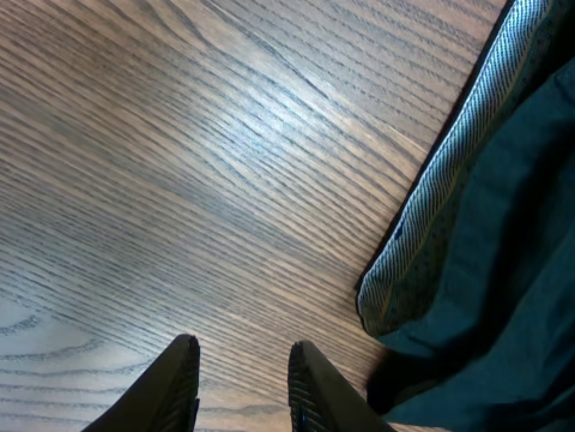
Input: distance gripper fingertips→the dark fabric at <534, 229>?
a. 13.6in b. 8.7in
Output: b
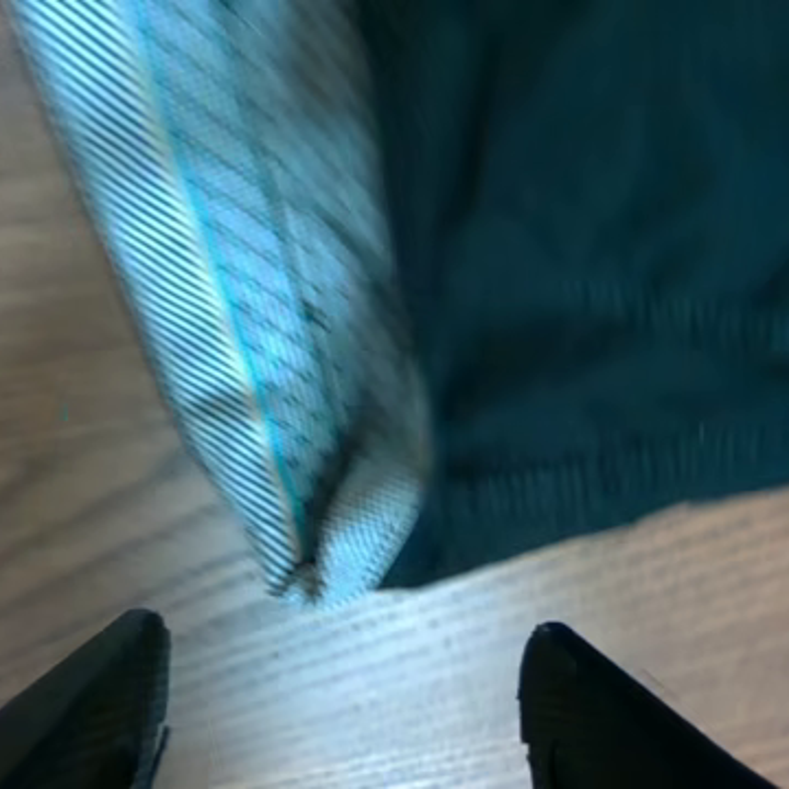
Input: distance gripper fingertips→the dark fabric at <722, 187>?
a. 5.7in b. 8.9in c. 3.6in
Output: a
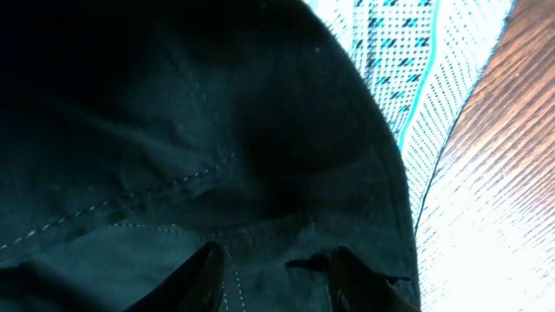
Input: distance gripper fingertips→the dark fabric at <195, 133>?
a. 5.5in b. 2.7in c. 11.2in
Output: b
